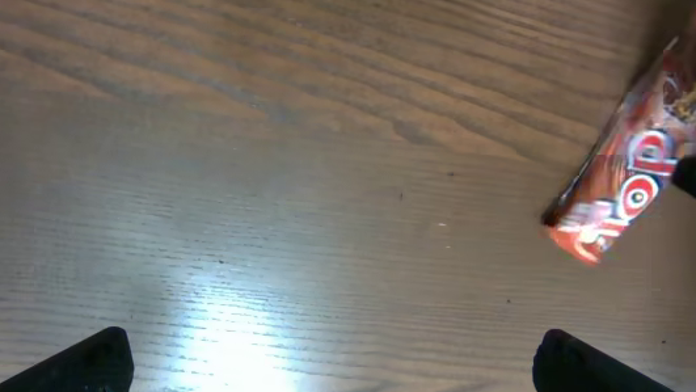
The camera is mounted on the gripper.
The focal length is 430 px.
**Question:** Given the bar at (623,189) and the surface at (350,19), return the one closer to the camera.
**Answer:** The surface at (350,19).

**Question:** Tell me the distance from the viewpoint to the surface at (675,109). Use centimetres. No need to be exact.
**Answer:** 32 centimetres.

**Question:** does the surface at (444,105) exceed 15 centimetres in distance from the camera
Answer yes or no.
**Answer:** Yes.

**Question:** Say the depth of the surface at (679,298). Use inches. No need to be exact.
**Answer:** 15 inches.

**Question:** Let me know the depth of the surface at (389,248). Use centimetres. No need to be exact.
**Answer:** 29 centimetres.

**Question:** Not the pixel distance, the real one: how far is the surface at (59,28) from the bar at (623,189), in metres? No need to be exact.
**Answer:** 0.38 metres.

